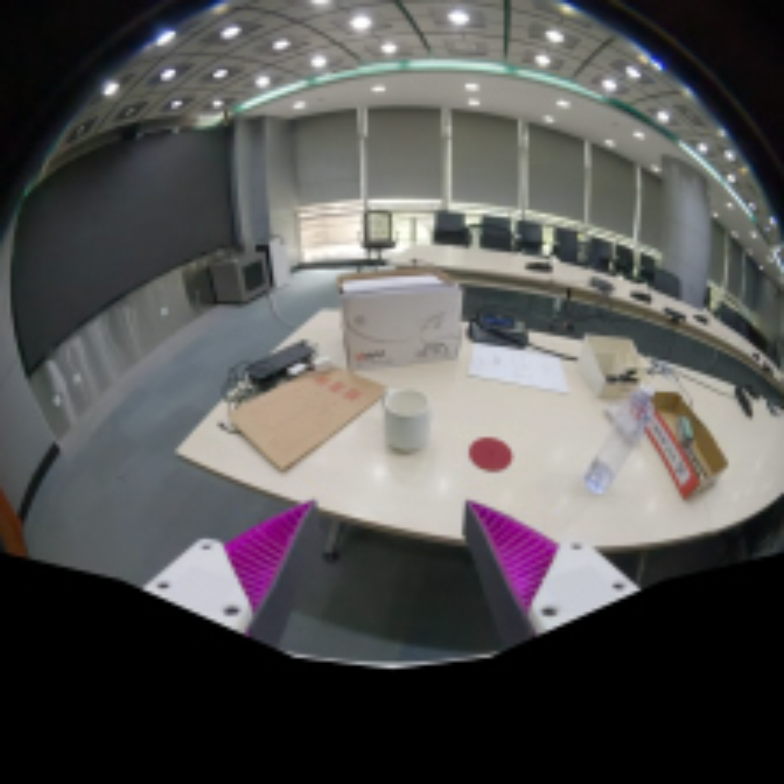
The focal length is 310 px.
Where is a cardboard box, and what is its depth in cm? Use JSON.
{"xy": [397, 316], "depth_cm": 77.2}
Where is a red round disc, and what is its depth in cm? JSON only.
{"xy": [484, 453], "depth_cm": 59.3}
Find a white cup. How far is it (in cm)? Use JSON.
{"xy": [404, 421], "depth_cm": 55.0}
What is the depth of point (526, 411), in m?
0.696
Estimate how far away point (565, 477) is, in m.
0.526
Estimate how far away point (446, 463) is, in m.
0.574
